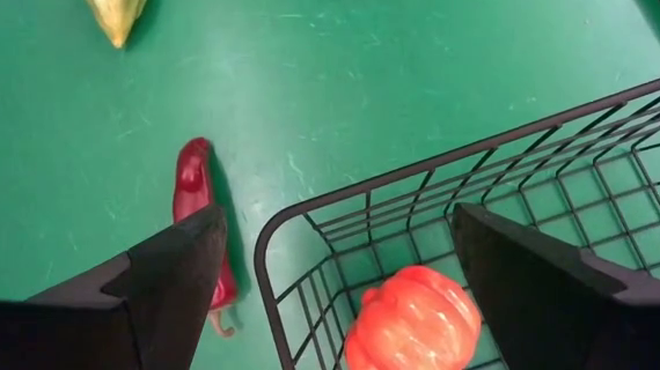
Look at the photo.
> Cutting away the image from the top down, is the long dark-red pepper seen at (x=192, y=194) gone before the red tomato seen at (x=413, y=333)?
yes
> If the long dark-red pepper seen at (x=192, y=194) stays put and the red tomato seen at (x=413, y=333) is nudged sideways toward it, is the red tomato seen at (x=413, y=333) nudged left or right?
left
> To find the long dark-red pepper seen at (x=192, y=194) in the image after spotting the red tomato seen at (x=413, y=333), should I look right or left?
left
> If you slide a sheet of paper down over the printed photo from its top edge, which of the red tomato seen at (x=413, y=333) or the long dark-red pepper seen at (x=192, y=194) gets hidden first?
the long dark-red pepper
